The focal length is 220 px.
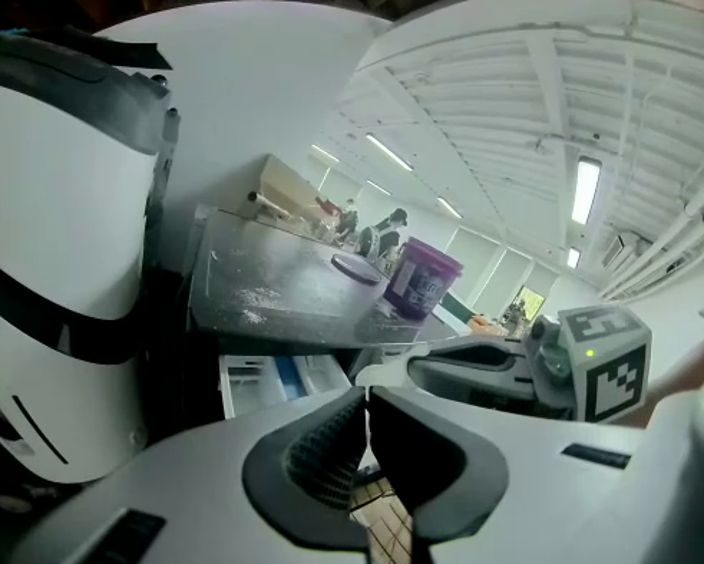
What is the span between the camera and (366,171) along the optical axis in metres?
5.138

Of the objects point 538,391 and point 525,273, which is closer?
point 538,391

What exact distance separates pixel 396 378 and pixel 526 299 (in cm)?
559.4

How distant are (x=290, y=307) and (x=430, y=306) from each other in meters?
0.357

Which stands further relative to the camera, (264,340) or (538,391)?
(264,340)

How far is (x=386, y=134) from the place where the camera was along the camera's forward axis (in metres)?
3.432

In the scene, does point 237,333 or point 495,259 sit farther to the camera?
point 495,259

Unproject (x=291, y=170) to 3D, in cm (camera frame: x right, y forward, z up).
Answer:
(-43.0, 141.3, 78.7)

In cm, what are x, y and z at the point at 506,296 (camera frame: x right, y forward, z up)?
(365.6, 442.9, -34.1)

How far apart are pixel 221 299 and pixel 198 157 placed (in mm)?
1409

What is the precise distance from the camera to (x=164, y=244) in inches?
48.13

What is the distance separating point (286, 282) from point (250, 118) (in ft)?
4.533

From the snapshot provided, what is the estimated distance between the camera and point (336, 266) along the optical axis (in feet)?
1.951

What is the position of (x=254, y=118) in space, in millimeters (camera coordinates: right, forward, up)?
(-627, 1126, 1030)

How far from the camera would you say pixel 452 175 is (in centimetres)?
363.7

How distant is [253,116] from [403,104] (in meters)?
1.894

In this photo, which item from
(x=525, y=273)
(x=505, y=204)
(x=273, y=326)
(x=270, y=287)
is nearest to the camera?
(x=273, y=326)

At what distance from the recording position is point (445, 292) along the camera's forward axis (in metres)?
0.505

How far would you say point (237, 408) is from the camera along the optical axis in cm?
21.7

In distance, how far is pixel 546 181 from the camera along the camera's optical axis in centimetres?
202.8

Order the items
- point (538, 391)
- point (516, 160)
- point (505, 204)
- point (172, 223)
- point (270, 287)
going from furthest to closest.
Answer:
point (505, 204), point (516, 160), point (172, 223), point (270, 287), point (538, 391)

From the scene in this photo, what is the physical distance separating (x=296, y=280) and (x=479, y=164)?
3.619m

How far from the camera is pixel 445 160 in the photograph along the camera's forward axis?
321.2 cm
